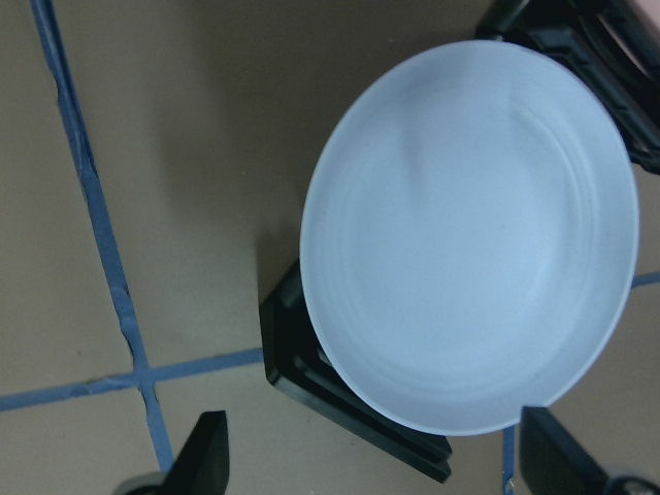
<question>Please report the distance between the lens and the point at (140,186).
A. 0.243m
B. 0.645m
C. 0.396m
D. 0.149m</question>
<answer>A.</answer>
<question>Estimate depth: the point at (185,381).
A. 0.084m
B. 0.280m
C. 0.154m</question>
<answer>B.</answer>
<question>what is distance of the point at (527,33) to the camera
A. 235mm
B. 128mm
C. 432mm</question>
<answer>A.</answer>
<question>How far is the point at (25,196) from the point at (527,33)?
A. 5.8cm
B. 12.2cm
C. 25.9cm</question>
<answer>C.</answer>
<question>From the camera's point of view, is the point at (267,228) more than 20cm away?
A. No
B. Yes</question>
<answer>B.</answer>
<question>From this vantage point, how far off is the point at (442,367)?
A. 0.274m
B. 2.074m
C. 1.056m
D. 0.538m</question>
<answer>A.</answer>
